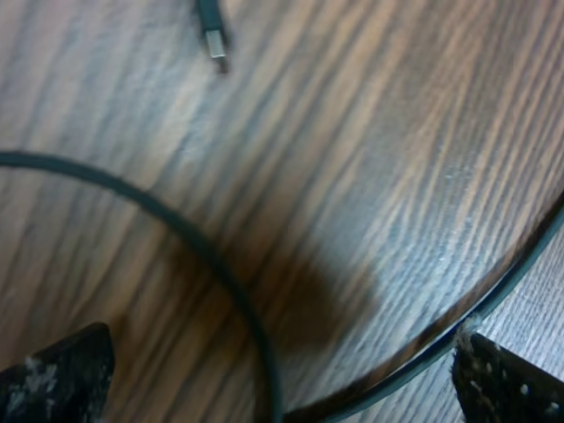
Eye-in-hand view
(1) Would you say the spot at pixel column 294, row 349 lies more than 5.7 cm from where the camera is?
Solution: Yep
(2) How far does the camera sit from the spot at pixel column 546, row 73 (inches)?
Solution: 4.7 in
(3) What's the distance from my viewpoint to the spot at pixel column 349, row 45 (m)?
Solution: 0.109 m
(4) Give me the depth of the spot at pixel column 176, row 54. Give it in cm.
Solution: 10.4 cm
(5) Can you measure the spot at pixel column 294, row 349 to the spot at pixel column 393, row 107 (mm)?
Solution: 78 mm
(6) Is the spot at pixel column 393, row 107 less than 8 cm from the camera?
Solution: Nope
